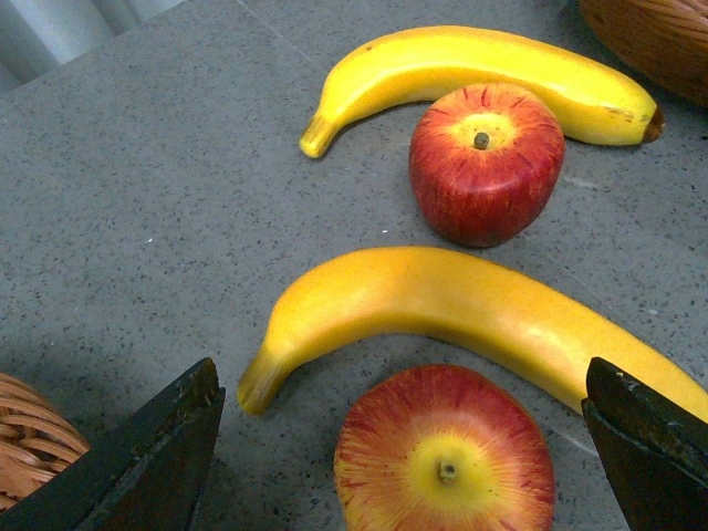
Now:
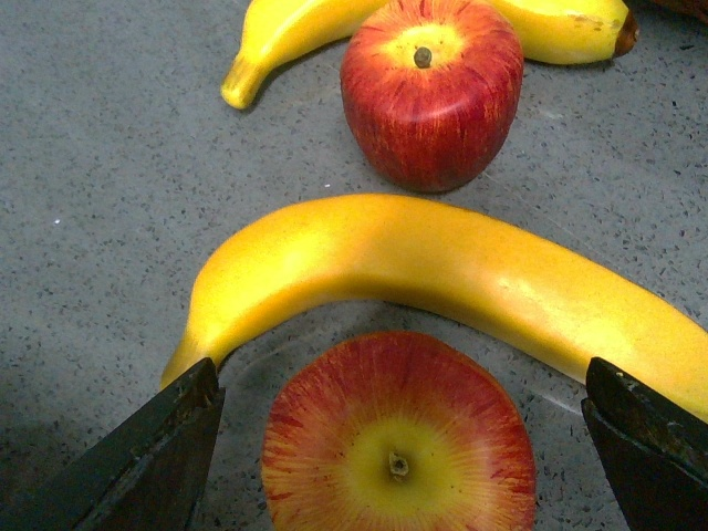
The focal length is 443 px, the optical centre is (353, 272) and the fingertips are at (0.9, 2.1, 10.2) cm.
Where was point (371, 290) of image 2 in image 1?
[420, 327]
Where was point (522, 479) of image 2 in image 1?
[545, 491]
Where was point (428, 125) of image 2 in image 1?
[483, 197]
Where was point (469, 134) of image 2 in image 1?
[515, 207]
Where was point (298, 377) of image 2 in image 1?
[370, 394]
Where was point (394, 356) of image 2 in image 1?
[450, 384]
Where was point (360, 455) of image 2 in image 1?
[418, 459]
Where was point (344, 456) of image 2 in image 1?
[407, 458]
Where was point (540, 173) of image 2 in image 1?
[570, 237]
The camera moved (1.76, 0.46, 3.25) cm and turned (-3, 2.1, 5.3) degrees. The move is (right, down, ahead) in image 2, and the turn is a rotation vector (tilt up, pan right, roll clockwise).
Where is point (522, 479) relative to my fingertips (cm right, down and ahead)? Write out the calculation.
Same point in image 1: (545, 491)
Lens distortion: small
With the camera's turn undone = (545, 491) rotated by (3, -2.1, -5.3) degrees = (539, 443)
Disparity in y = 443 − 479 = -36 px
Pixels from centre = 443 − 272 = 171 px
Depth = (focal length × move down − pixels from centre × move ahead) ÷ disparity = (443 × 0.46 − 171 × 3.25) ÷ (-36) = (203.78 − 555.75) ÷ (-36) = -351.97 ÷ (-36) = 9.8 cm
Right of the camera = (x − centre x) × depth ÷ focal length = (522 − 353) × 9.8 ÷ 443 = 3.7 cm
Down from the camera = (y − centre y) × depth ÷ focal length = (479 − 272) × 9.8 ÷ 443 = 4.6 cm
From the fingertips = (right, down, depth) − fingertips = (3.7, 4.6, 9.8) − (0.9, 2.1, 10.2) = (2.8, 2.5, -0.4) cm
Between the fingers? no
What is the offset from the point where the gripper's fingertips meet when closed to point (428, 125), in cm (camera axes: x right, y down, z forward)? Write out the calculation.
Same point in image 1: (483, 197)
Lens distortion: small
With the camera's turn undone = (483, 197) rotated by (3, -2.1, -5.3) degrees = (458, 163)
Disparity in y = 163 − 125 = 38 px
Pixels from centre = 163 − 272 = -109 px
Depth = (focal length × move down − pixels from centre × move ahead) ÷ disparity = (443 × 0.46 − (-109) × 3.25) ÷ 38 = (203.78 − (-354.25)) ÷ 38 = 558.03 ÷ 38 = 14.7 cm
Right of the camera = (x − centre x) × depth ÷ focal length = (428 − 353) × 14.7 ÷ 443 = 2.5 cm
Down from the camera = (y − centre y) × depth ÷ focal length = (125 − 272) × 14.7 ÷ 443 = -4.9 cm
From the fingertips = (right, down, depth) − fingertips = (2.5, -4.9, 14.7) − (0.9, 2.1, 10.2) = (1.6, -7.0, 4.5) cm
Between the fingers? no
